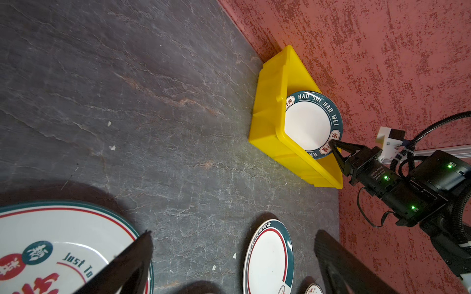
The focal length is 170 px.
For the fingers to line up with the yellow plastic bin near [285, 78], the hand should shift 4.4 in right.
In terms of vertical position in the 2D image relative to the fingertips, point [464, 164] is further up.
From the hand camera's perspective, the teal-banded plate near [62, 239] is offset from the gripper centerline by 2.5 in down.
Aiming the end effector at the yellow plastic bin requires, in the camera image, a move up.
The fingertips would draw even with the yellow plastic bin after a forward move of 12.6 in.
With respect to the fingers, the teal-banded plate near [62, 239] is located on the left.
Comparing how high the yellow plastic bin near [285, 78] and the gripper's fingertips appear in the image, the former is higher.
